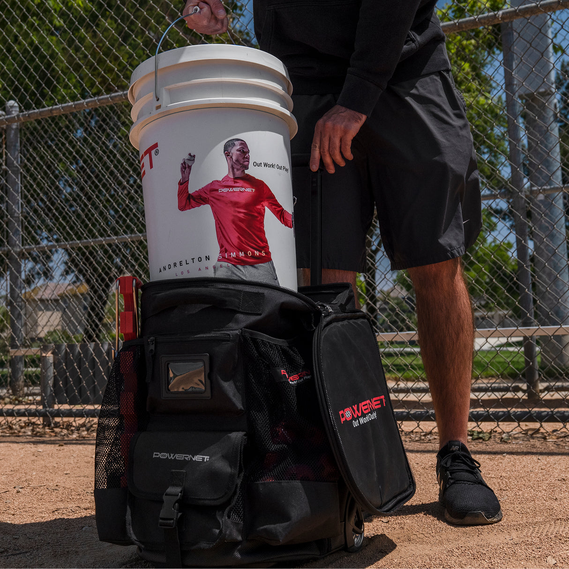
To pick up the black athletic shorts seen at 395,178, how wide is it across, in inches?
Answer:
19.7 in.
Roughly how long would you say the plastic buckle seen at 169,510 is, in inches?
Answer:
2.6 in.
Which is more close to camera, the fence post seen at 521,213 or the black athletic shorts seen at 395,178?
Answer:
The black athletic shorts.
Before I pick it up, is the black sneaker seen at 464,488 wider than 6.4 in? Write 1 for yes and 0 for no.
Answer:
0
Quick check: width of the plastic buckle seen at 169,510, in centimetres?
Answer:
3.5 cm.
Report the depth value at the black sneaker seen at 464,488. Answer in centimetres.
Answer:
173.3 cm.
